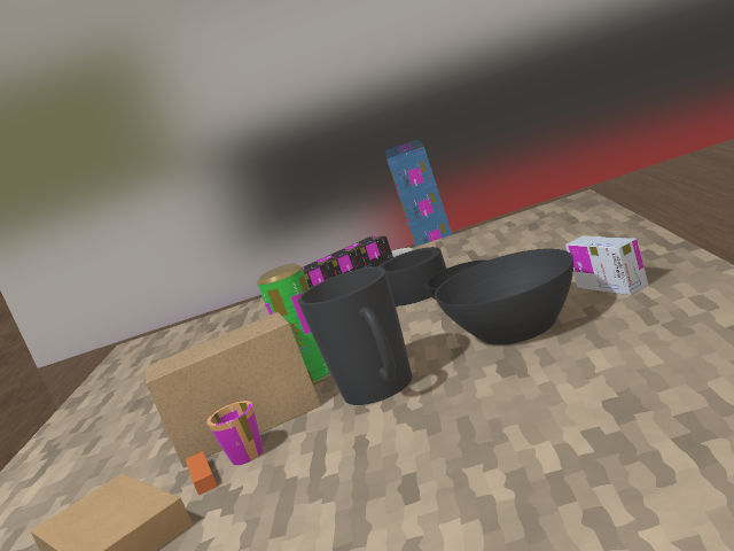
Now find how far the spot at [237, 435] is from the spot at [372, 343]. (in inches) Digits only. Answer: 6.1
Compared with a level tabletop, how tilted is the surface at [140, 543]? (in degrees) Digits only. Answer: 90
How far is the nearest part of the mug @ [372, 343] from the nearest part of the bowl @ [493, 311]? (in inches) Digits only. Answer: 1.8
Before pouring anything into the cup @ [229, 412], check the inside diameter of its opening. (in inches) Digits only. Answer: 1.5
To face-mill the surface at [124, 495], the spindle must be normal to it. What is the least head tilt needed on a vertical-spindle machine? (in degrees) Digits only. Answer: 0
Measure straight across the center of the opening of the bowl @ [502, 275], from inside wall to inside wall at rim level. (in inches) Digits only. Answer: 5.8
